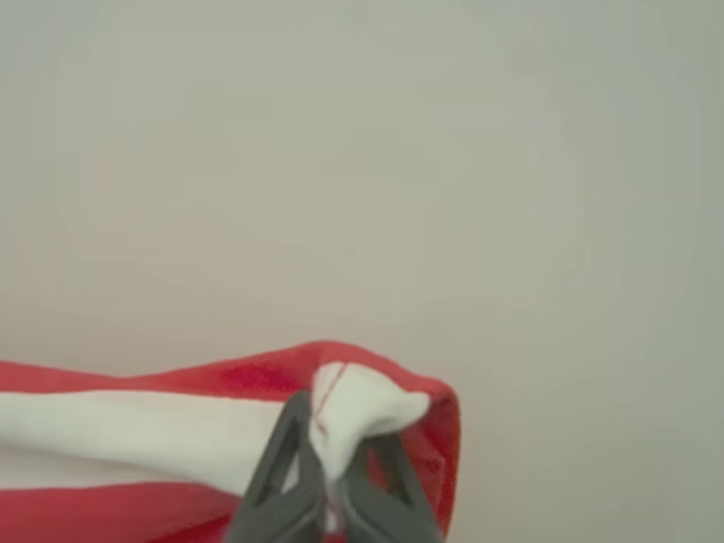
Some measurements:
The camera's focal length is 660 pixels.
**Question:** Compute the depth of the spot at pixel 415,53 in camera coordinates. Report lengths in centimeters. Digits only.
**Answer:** 22

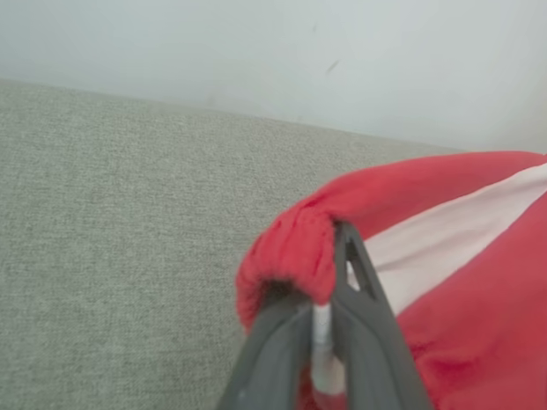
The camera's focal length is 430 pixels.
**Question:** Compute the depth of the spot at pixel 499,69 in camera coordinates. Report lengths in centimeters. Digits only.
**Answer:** 52

